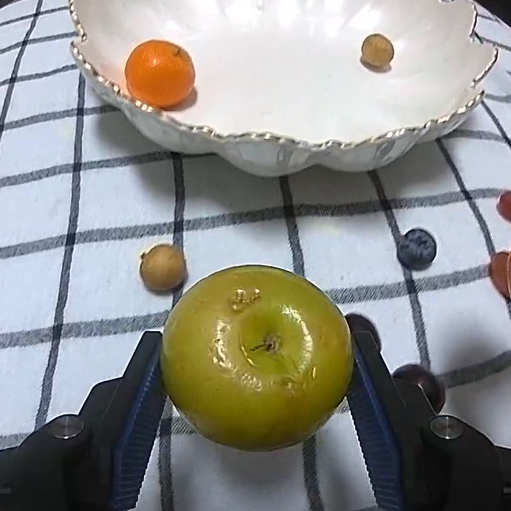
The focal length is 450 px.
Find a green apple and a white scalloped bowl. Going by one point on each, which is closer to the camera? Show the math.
Green apple: at (254, 359), depth: about 9.3 cm
White scalloped bowl: at (275, 16), depth: about 35.8 cm
Comparison: 9.3 < 35.8
Closer: green apple
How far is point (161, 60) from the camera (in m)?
0.256
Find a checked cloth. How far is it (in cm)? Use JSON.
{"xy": [23, 201], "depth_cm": 24.3}
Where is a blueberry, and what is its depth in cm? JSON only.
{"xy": [417, 247], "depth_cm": 22.8}
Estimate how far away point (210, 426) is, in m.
0.092
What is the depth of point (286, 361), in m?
0.095
